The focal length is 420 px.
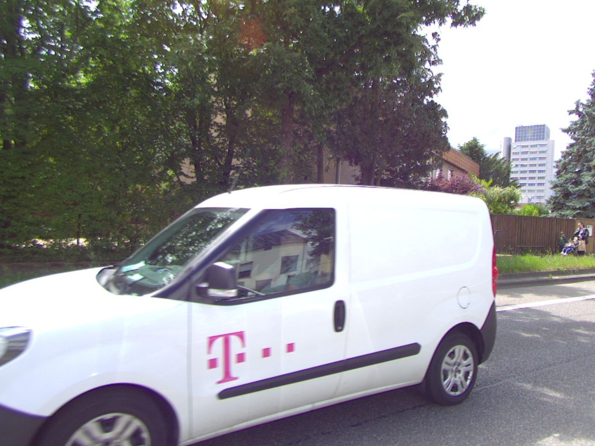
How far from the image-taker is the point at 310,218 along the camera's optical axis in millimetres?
3378

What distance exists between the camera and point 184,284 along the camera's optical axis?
120 inches

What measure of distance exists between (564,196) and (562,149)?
9.91 feet

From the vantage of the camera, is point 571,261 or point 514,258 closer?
point 514,258

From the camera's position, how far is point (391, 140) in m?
13.0

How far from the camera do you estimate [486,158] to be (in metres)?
38.8

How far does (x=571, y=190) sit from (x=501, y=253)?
28.2 metres

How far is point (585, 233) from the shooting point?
796 inches

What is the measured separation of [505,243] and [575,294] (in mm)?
7164

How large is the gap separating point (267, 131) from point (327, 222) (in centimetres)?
981

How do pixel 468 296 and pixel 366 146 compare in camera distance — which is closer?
pixel 468 296

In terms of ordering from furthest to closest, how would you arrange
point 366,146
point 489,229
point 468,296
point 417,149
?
point 417,149 > point 366,146 > point 489,229 > point 468,296

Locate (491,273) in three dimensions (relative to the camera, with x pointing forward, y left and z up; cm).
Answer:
(379, -176, -44)

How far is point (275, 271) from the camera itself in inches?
112

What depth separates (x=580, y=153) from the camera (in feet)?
84.1

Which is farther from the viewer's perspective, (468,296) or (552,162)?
(552,162)

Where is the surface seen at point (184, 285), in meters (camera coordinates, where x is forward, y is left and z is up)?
(2.98, 0.78, -0.42)

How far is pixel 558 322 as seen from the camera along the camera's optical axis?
663cm

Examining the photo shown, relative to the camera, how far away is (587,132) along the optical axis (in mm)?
26180

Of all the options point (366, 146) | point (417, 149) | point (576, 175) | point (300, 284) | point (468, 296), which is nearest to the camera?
point (300, 284)

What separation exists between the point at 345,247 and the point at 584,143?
27934 millimetres

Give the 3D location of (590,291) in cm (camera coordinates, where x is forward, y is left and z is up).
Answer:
(993, -703, -159)

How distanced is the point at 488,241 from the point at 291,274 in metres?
2.03
